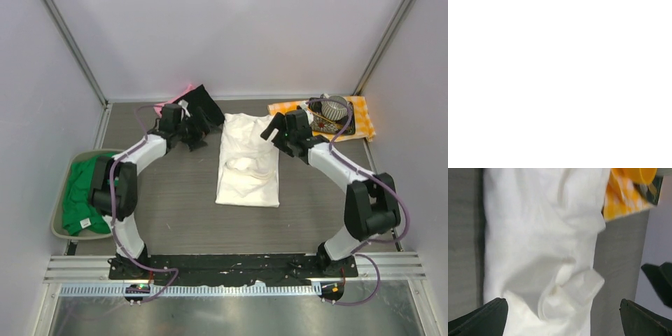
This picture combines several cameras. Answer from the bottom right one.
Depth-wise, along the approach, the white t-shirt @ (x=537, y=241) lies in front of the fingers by thirteen centimetres.
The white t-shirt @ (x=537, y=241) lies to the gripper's left.
